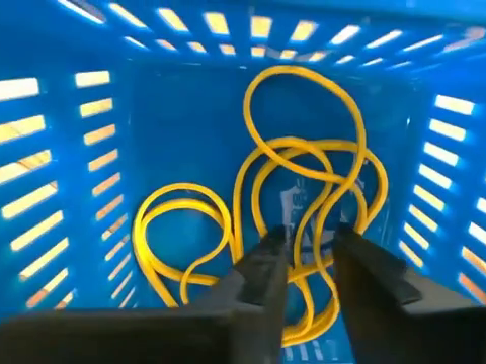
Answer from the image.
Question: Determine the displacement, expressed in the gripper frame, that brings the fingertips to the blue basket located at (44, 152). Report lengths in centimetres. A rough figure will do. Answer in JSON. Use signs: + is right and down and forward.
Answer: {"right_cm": -6, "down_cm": -4, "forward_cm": -3}

